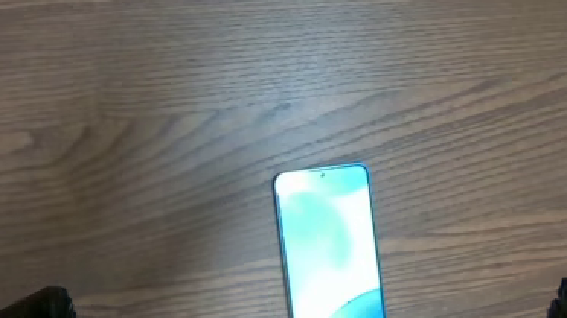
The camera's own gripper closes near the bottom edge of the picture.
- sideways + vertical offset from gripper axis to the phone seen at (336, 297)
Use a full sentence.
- To line the gripper up with the phone seen at (336, 297) in its own frame, it should move 1.4 cm right and 21.0 cm down.
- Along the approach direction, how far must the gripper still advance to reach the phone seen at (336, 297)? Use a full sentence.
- The fingertips would draw level with the phone seen at (336, 297) after a forward move of 22.5 cm.
